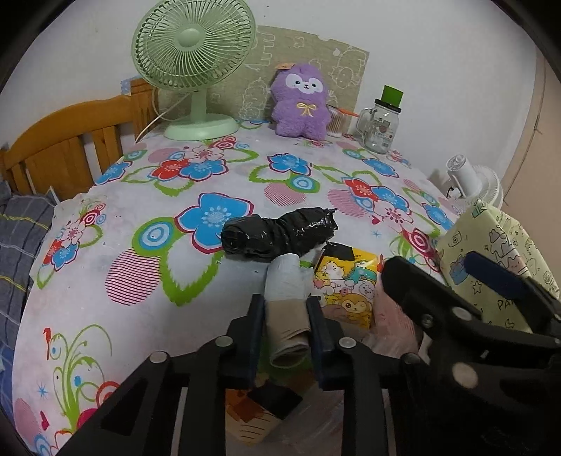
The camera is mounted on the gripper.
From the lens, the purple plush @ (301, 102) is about three hundred ninety-eight millimetres away.
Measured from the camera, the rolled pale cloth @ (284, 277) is one hundred thirty-one millimetres away.
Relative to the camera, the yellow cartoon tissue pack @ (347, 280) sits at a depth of one hundred fifty-three millimetres.
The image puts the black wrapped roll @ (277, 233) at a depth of one hundred seventy-one millimetres.
